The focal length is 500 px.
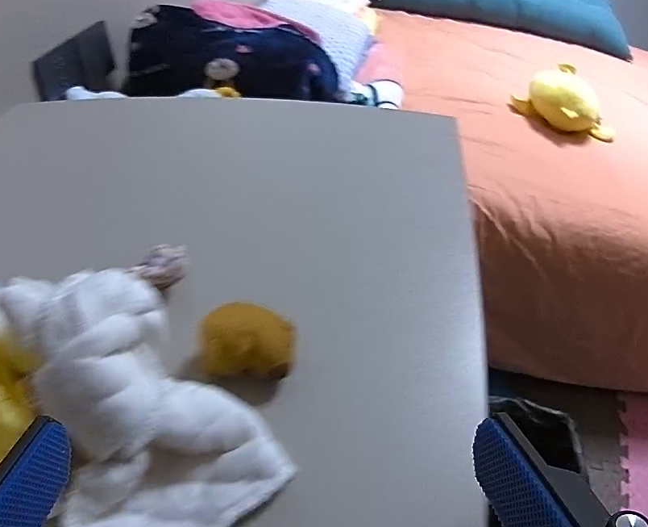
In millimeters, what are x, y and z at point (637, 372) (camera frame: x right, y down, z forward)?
(759, 243, 999)

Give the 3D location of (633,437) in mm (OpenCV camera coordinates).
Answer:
(768, 405, 993)

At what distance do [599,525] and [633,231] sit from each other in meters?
0.972

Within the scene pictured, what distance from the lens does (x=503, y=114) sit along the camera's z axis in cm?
112.1

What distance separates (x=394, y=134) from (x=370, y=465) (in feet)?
0.989

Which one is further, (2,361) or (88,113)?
(88,113)

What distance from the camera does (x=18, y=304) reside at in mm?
188

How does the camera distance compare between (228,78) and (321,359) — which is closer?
(321,359)

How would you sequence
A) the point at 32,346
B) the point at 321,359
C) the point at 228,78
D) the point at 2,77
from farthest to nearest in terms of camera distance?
1. the point at 228,78
2. the point at 2,77
3. the point at 321,359
4. the point at 32,346

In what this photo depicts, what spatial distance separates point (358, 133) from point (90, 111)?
0.283 metres

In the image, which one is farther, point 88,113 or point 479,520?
point 88,113

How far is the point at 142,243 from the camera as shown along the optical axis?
0.312 meters

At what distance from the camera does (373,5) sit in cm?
176.6

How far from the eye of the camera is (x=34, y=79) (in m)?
0.523

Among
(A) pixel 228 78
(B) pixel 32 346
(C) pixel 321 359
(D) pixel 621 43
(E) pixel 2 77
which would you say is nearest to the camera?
(B) pixel 32 346

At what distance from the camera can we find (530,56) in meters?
1.498

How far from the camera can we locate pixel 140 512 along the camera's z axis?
178mm

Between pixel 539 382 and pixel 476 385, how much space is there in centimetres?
100.8

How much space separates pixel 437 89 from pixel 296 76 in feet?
2.225

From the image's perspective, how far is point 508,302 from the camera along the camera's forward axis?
933 millimetres

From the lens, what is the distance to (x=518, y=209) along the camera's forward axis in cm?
87.0

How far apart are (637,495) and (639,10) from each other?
12.896 feet

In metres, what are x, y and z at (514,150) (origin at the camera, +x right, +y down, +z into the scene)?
(0.410, -0.243, 0.995)
